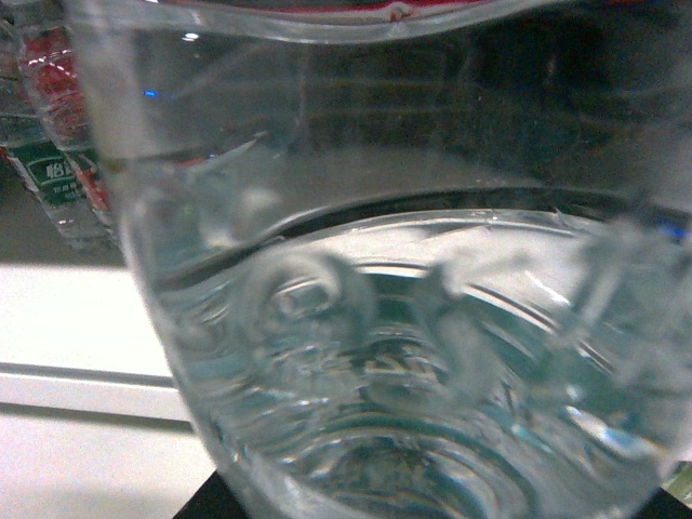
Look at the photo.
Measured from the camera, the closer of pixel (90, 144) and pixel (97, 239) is pixel (90, 144).
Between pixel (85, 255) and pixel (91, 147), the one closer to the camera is pixel (91, 147).
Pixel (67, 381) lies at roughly 30.9 centimeters from the camera.
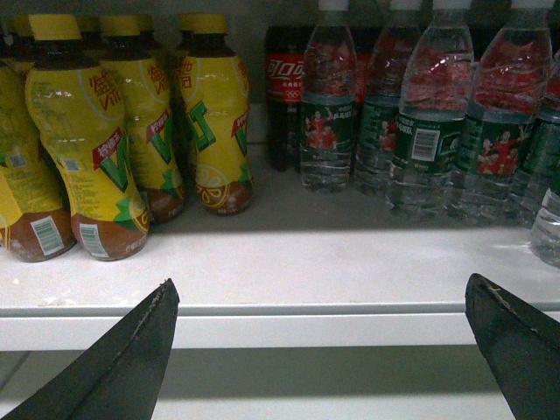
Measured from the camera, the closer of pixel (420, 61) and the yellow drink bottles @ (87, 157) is the yellow drink bottles @ (87, 157).
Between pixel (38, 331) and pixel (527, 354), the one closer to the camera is pixel (527, 354).
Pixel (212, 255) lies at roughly 34.3 centimeters from the camera.
